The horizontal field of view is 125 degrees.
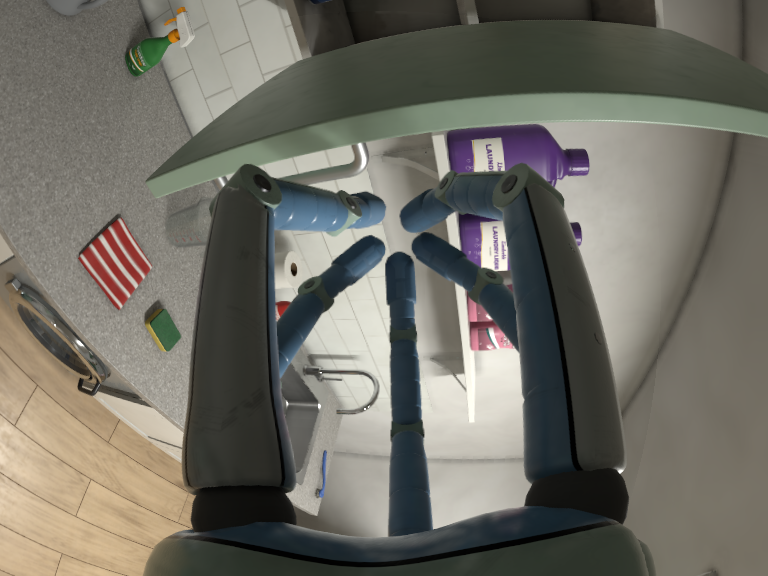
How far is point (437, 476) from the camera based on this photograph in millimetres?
2159

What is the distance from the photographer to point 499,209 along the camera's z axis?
8.4cm

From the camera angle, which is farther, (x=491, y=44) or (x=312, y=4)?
(x=312, y=4)

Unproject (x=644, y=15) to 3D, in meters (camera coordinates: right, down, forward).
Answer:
(0.414, -0.434, 0.329)

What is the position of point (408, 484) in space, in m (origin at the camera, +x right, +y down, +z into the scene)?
(0.009, 0.069, 0.111)

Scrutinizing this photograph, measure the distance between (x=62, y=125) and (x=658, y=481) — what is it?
7.505 ft

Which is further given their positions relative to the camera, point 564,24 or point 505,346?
point 505,346

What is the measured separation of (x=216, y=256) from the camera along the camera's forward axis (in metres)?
0.060

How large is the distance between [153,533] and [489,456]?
2168 mm

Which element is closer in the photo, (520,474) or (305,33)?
(305,33)

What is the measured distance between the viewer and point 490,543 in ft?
0.084

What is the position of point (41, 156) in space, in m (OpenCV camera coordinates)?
(-0.695, -0.267, 0.436)

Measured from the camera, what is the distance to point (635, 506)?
119.3cm

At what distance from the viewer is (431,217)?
0.463ft

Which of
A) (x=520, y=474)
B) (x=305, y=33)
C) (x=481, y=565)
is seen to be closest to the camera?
(x=481, y=565)

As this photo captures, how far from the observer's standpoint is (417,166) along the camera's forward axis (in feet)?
2.578

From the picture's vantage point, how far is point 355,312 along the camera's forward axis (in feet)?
4.265

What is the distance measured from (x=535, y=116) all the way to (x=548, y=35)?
0.677 feet

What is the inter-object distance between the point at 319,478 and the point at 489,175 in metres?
1.755

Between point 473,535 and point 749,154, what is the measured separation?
3.753ft

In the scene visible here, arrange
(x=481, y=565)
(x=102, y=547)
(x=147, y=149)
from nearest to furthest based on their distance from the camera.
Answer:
1. (x=481, y=565)
2. (x=147, y=149)
3. (x=102, y=547)

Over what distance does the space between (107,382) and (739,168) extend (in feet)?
6.973

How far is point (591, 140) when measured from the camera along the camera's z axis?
72.6cm
